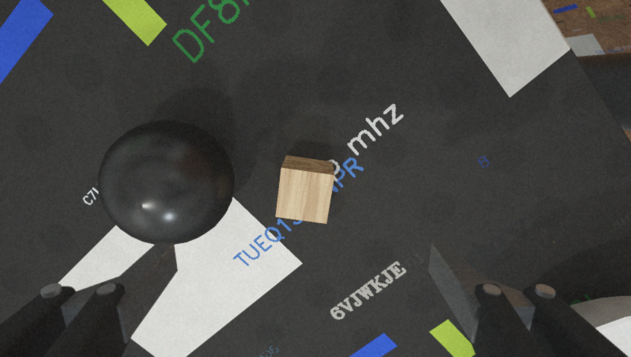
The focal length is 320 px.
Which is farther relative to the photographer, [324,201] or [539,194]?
[539,194]

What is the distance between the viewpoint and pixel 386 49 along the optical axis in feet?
0.609

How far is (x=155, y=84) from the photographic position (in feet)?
0.632

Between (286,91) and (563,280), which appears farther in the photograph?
(563,280)

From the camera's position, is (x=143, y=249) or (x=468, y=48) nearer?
(x=468, y=48)

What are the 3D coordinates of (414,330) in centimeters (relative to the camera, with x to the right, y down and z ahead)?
(7.5, 11.5, 24.4)

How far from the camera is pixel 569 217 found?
21.6 centimetres

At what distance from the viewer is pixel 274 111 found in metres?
0.197

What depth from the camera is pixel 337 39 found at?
18.4 cm

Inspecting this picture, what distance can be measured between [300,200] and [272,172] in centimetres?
3.6

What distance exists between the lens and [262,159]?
0.206 m

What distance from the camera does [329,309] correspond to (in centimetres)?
23.9

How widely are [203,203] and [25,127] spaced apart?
141 millimetres

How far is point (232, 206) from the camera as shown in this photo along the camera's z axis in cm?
21.5

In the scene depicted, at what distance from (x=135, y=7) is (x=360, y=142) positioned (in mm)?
150

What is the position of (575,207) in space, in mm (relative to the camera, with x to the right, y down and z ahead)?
(172, 19, 213)

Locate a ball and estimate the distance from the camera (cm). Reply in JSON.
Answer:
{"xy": [166, 182], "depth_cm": 14.4}

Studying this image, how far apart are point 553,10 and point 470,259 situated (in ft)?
2.421

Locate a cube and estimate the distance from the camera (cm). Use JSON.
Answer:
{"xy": [305, 189], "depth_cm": 18.0}
